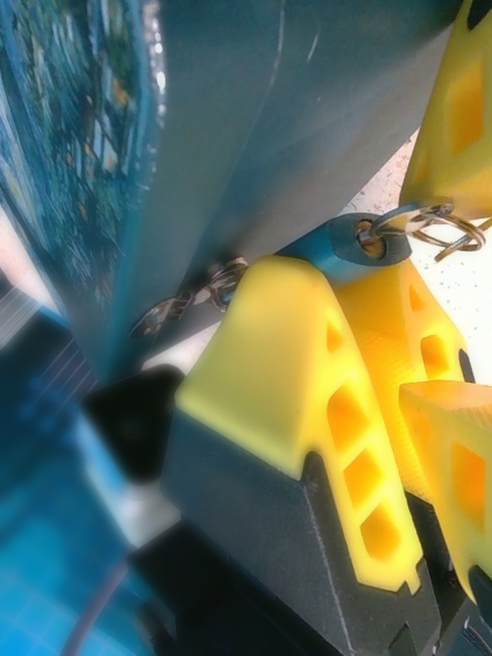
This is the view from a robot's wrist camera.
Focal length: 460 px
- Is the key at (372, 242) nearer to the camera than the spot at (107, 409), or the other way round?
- the key at (372, 242)
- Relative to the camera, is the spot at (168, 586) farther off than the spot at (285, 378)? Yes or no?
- yes
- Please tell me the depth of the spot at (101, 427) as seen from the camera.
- 15.7 cm
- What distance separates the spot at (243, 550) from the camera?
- 9.3 cm
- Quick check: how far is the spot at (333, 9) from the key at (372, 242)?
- 4.2 cm
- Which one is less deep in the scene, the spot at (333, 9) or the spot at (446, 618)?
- the spot at (333, 9)
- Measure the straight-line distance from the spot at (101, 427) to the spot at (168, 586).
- 6.1 cm
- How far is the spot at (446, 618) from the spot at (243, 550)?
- 4.5 cm
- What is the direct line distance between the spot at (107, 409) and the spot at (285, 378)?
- 10.1 cm
